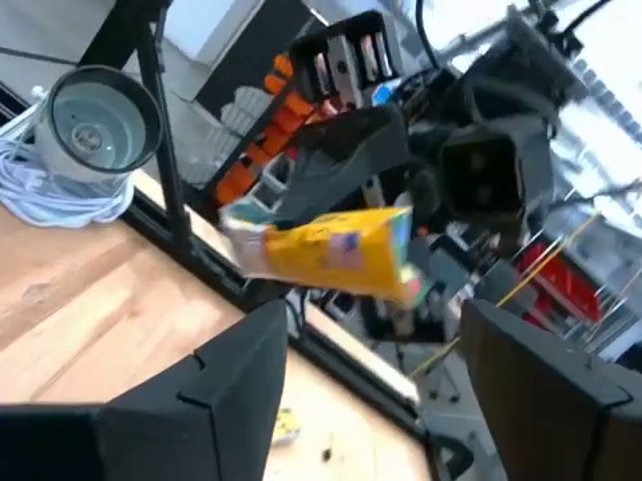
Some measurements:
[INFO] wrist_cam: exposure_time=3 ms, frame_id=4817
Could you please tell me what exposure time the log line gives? The log line gives an exposure time of 3 ms.
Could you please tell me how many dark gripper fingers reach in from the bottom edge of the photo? Two fingers.
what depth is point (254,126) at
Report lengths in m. roughly 2.545 metres
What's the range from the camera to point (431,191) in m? roughly 0.232 metres
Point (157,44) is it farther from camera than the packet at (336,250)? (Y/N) Y
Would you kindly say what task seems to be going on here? Robot grippers seem to be handling small wrapped packets above a wooden table.
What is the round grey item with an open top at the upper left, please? It looks like an open cylindrical container, such as a metal cup or can.
